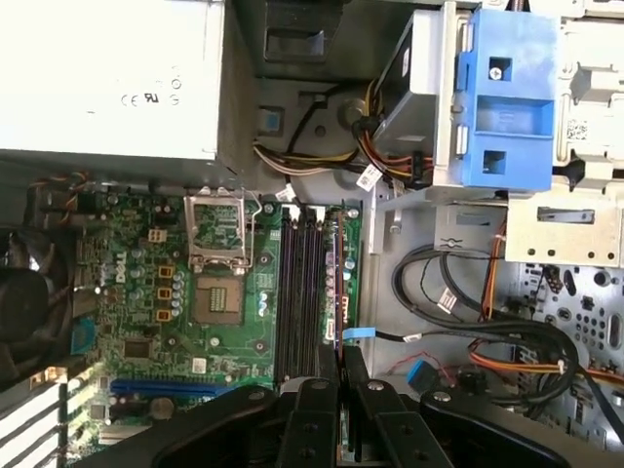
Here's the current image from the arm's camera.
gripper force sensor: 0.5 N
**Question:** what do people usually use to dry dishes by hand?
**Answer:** a dish towel

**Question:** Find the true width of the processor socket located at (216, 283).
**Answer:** 1.6 inches

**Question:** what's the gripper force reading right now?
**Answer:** the gripper force sensor reads 0.5 N.

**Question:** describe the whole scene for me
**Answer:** an open desktop computer case is seen from above, with a green dell motherboard on the left and a fan beside it. a big metal box sits at the top left, a blue plastic bracket is at the top right, and bundles of cables run through the right side. a black gripper reaches in from the bottom.

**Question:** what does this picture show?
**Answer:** it shows the inside of an open desktop computer with a black robot gripper reaching in over the motherboard.

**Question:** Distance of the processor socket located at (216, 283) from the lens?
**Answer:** 12.8 inches

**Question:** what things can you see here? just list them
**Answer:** green motherboard, memory slots, fan, cables, metal box, blue plastic bracket, black gripper

